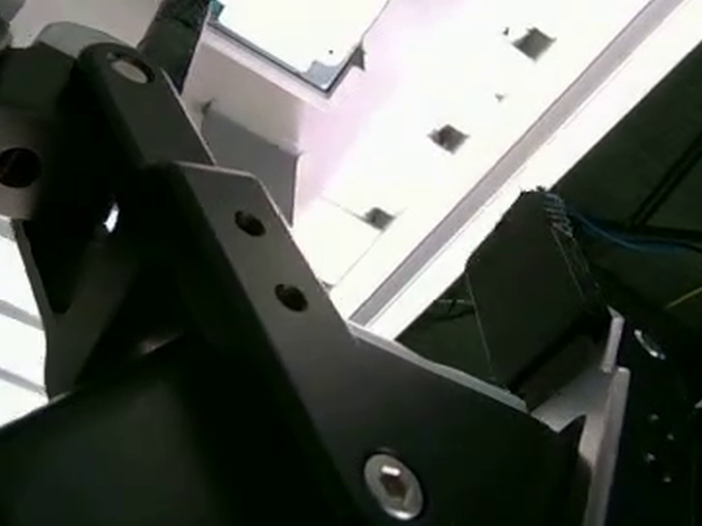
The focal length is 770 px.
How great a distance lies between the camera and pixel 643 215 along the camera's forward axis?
1.282 m

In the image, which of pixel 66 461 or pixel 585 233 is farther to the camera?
pixel 585 233

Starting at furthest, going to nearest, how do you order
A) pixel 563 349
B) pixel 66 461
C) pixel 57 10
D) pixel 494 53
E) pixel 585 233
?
pixel 585 233
pixel 494 53
pixel 57 10
pixel 563 349
pixel 66 461

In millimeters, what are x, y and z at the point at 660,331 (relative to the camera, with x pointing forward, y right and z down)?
(1428, 562, 125)

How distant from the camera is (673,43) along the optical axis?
23.6 centimetres

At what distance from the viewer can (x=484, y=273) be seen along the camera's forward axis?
0.523 feet

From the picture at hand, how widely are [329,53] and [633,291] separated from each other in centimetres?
127.9

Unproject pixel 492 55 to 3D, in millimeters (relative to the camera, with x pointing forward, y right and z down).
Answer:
(238, 43, -64)

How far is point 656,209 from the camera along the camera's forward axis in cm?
128.3

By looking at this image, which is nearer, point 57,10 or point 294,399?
point 294,399

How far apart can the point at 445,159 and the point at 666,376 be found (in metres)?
0.152

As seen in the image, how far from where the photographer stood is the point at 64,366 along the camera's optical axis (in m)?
0.103

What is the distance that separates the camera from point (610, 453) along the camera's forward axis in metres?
0.094

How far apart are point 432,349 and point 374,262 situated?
123.1cm

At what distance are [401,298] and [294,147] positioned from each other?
0.267ft

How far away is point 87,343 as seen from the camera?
0.100 meters

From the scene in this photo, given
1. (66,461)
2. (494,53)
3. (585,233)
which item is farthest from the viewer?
(585,233)

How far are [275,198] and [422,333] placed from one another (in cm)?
126.3

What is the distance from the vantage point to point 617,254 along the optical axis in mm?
1328

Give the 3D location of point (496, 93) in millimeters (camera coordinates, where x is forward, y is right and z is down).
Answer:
(247, 46, -54)

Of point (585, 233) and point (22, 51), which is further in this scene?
point (585, 233)

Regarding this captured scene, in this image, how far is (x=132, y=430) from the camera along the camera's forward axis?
0.226ft

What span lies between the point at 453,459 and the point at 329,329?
0.019 metres
